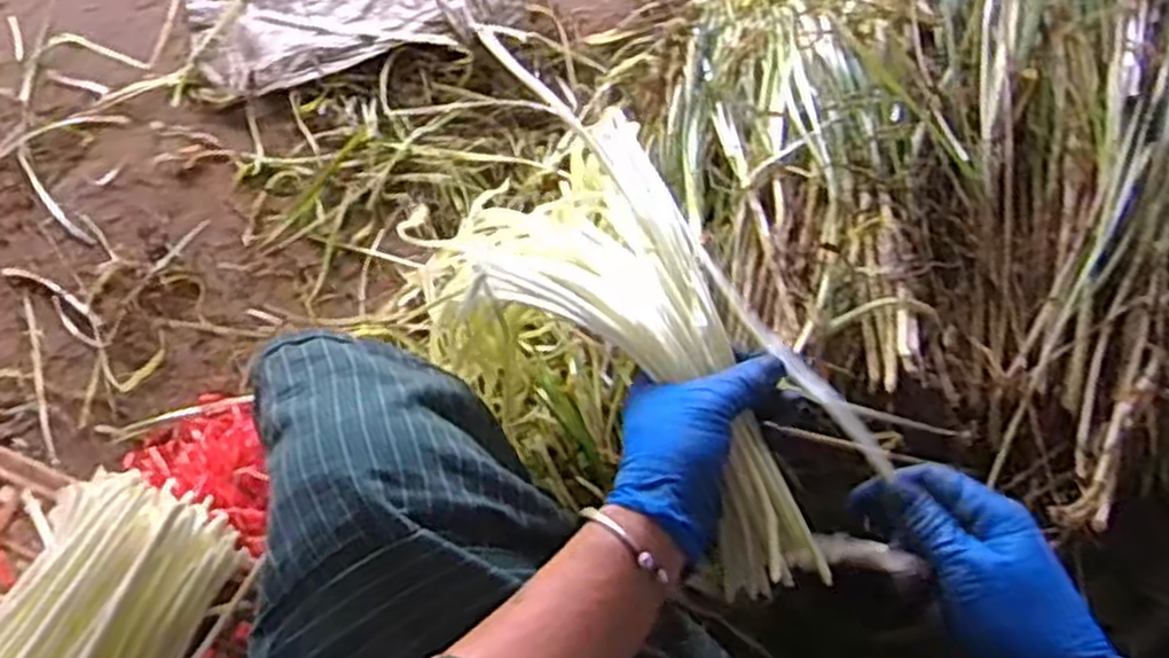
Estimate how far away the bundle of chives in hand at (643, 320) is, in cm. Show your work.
Opposite edges: (577, 139), (764, 596)
Physical size ≈ 26.8 cm
Size in pixels = √((764 − 577)² + (596 − 139)²) = 494 px
Focal length ≈ 910 px
Depth = focal length × physical size / size in pixels = 910 × 26.8 / 494 = 49.4 cm
